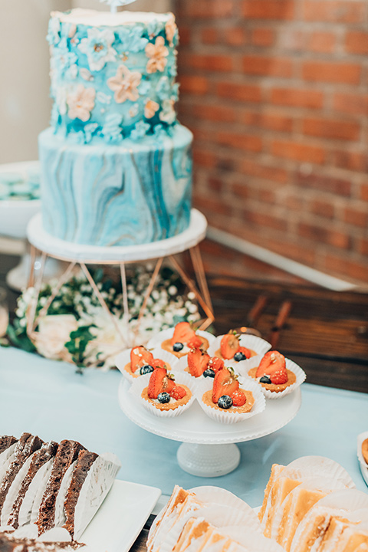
The copper geometric stand at pixel (119, 260) nearer to the lens than the dessert platter at pixel (205, 386)? Reply YES or NO.
NO
Check whether the tiered cake lies at a greater depth than the white round cake stand at pixel (208, 433). Reply YES or NO.
YES
Is distance camera to the white paper cupcake liner at pixel (171, 333) smaller than 0.7 m? Reply YES or NO.
NO
please estimate depth for the chocolate cake slice at pixel (56, 483)
Report lengths in metres. Just the number.
1.03
